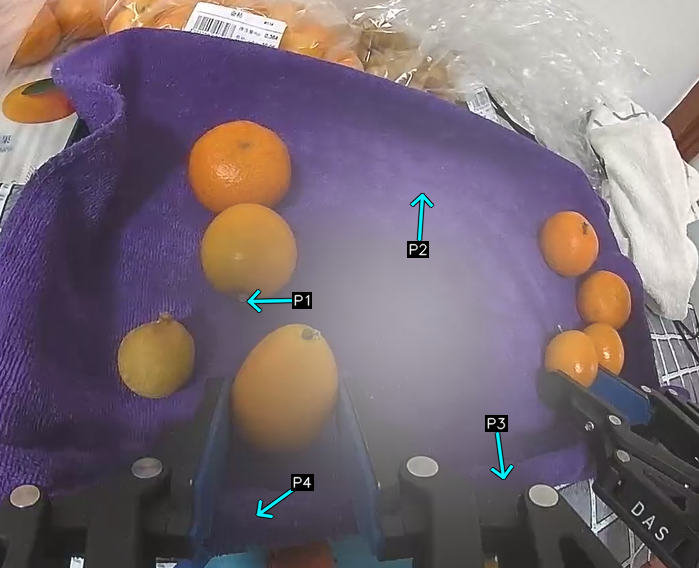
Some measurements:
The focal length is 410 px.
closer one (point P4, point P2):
point P4
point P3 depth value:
12.9 cm
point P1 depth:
15.0 cm
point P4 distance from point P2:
18.3 cm
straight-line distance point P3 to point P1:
11.5 cm
